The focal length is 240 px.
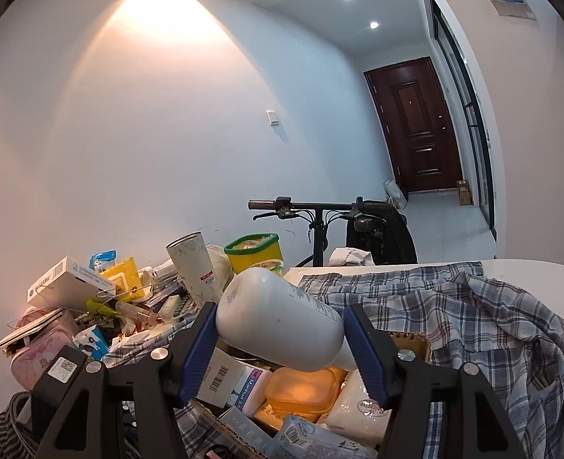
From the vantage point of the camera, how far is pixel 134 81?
69.4cm

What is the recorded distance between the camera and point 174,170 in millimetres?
857

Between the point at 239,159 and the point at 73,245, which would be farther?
the point at 239,159

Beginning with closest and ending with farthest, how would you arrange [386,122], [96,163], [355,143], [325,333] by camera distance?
[325,333]
[96,163]
[355,143]
[386,122]

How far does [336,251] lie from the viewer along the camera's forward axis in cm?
100.7

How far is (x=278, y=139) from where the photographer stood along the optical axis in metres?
1.36

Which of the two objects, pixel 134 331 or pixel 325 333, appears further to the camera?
pixel 134 331

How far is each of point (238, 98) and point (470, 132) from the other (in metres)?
2.58

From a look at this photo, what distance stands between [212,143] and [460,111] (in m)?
2.90

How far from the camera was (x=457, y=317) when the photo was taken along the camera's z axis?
24.5 centimetres

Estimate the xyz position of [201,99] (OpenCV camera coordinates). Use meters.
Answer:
(-0.368, -0.608, 0.953)

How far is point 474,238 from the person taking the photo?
170.4 centimetres

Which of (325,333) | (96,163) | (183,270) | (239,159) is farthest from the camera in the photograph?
(239,159)

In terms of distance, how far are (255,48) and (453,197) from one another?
10.546ft

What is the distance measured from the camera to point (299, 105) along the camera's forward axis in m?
1.58

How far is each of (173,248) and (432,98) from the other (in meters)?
4.01

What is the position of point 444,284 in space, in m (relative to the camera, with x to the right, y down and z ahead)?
(0.250, 0.079, 0.301)

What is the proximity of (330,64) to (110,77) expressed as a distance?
7.545 ft

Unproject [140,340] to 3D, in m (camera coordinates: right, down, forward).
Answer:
(-0.297, 0.226, 0.399)

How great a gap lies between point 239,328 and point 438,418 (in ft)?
0.73

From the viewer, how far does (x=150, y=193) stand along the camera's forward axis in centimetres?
77.8

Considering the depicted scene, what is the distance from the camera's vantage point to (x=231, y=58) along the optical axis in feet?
3.61

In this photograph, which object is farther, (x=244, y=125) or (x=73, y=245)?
(x=244, y=125)
